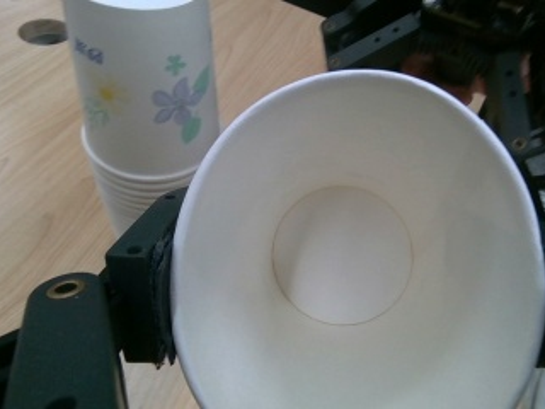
Looking through the camera, the point at (518, 276) is about 6.5 cm away.
Seen from the camera, the point at (142, 72) lies at a depth of 14.4 cm.
The distance between the lens and the point at (501, 264) is 6.8 cm.
The range from the camera to the point at (167, 375) is 21.6 cm.
The estimated depth of the point at (116, 50) from the camera is 13.8 cm.
In the real scene, the point at (116, 50) and the point at (167, 375) are separated by 17.5 cm, point to point.
Looking through the camera, the point at (101, 17) is about 13.2 cm away.
